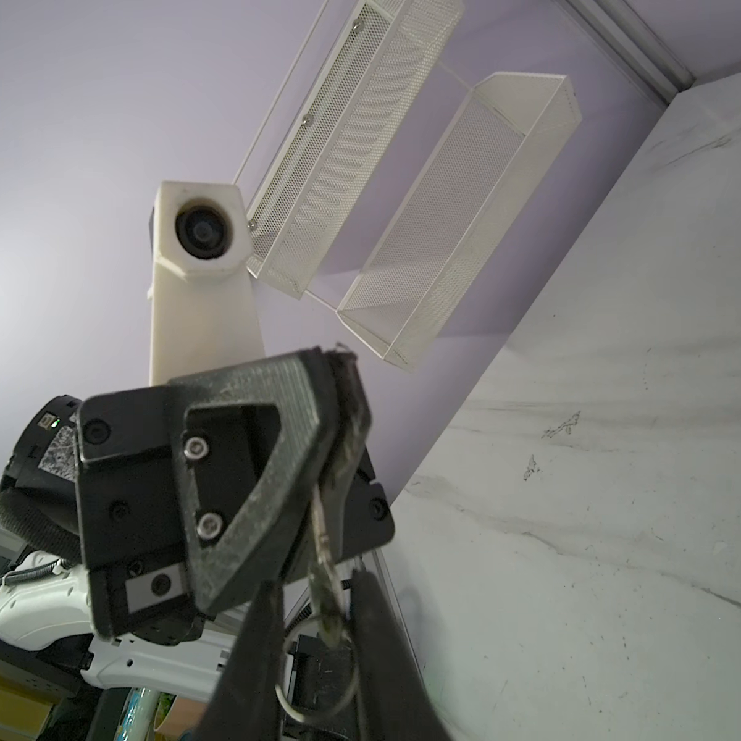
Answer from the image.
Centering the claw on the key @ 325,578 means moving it 0.3 cm right and 1.0 cm up.
